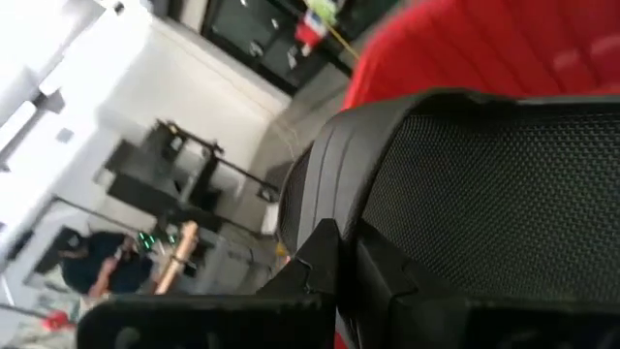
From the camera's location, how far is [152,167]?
289.5 cm

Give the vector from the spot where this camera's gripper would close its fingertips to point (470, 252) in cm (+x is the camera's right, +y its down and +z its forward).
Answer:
(6.0, 1.4, 2.9)

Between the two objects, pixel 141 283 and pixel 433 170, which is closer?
pixel 433 170

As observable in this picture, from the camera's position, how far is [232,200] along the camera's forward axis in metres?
3.938

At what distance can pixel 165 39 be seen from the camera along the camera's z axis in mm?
4171

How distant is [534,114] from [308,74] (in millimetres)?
4824

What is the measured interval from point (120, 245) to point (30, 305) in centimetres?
78.7

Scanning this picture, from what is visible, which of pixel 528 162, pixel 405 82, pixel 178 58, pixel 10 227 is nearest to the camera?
pixel 528 162

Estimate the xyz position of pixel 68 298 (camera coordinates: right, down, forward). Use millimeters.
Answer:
(-2195, 1080, 2781)

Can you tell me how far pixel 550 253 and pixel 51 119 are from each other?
13.858 feet

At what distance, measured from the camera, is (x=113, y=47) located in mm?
3746

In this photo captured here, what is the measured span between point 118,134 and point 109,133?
8.5 cm

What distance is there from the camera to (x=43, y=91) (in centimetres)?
298.7

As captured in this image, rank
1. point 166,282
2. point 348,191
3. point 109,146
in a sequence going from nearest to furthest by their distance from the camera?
point 348,191 < point 166,282 < point 109,146

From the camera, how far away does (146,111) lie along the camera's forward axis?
3838 mm

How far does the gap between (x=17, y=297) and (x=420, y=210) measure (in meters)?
3.677

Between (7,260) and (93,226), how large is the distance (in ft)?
2.104

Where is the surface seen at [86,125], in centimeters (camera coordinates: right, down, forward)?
(-246.2, -56.8, 337.7)

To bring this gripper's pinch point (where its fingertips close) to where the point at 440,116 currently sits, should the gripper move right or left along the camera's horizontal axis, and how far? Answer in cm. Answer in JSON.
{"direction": "right", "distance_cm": 4.6}

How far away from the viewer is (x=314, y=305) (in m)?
0.034

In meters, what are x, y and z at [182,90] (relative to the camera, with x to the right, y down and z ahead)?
(-1.738, -1.163, 4.165)

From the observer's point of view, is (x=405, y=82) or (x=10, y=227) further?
(x=10, y=227)

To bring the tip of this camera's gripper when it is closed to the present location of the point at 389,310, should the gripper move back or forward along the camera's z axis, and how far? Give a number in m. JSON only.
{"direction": "back", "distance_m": 0.051}

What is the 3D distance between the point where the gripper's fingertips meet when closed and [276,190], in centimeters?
329.3

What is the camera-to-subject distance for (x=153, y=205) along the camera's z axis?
3078mm

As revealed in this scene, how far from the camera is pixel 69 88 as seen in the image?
337.9 centimetres

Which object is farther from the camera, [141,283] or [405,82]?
[141,283]
